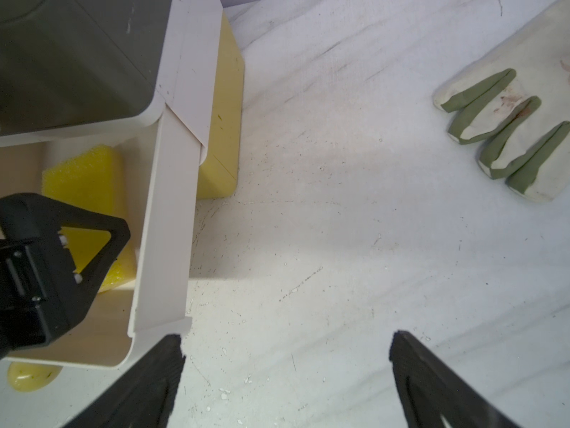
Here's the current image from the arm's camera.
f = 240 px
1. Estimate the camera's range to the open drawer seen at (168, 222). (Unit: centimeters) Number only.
16.9
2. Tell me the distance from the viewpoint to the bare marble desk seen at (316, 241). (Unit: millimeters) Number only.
258
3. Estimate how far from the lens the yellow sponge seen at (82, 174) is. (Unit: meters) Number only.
0.208
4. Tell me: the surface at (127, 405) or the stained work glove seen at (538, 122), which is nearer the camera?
surface at (127, 405)
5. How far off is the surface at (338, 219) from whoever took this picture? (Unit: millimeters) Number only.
260
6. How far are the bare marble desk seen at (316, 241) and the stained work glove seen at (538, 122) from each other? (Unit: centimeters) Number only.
24.7
